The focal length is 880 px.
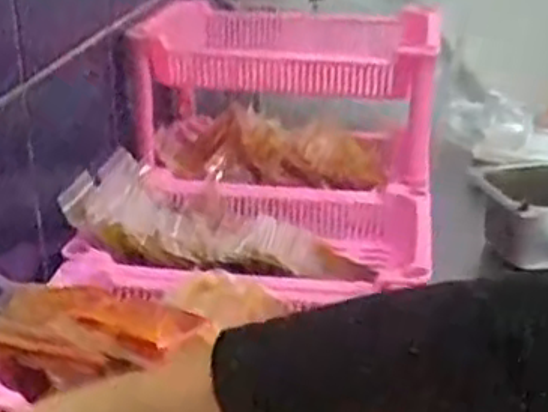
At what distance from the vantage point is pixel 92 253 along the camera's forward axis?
2.385ft

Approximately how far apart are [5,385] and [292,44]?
0.575m

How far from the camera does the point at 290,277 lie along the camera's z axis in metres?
0.712

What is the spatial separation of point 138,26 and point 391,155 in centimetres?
32.7

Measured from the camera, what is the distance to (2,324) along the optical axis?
0.561 meters

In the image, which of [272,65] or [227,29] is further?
[227,29]

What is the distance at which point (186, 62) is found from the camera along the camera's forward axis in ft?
2.852

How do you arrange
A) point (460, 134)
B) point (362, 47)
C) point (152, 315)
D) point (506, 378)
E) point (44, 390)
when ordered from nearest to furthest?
point (506, 378), point (44, 390), point (152, 315), point (362, 47), point (460, 134)

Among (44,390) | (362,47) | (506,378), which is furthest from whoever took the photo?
(362,47)

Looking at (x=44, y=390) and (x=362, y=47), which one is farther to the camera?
(x=362, y=47)

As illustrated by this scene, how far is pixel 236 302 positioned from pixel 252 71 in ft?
0.907

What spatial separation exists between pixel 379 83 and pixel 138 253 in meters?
0.286

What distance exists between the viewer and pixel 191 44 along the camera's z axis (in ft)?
3.485

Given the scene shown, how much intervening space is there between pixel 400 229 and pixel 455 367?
52.6cm

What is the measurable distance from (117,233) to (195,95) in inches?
14.41

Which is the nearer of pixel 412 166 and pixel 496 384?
pixel 496 384

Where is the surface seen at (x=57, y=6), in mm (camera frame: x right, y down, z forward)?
(-348, -320, 1441)

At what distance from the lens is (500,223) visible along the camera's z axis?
1.080 m

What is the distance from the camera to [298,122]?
41.83 inches

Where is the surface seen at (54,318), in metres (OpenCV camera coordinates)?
(-0.139, 0.071, 0.558)

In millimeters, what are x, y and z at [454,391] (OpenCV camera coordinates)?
(71, 73, 347)

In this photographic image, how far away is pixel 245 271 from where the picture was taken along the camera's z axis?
0.719 meters

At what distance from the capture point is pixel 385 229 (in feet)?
2.883
